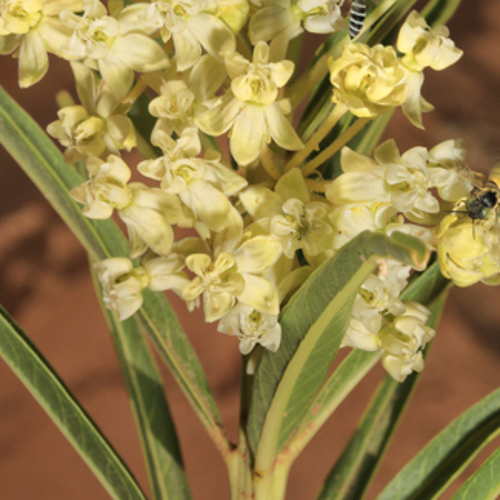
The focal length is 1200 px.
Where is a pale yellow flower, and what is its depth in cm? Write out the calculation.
Location: (253, 106)
Endpoints: (246, 163), (262, 42)
Span in pixels = √((262 - 246)² + (163 - 42)²) = 122 px
Physical span ≈ 1.3 cm
Distance = focal length × physical span / span in pixels = 1200 × 1.3 / 122 = 12.8 cm
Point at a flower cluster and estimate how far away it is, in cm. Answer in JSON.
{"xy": [228, 93], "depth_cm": 12.7}
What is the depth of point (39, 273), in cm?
19.3
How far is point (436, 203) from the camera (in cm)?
12.4
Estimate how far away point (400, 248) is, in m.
0.106
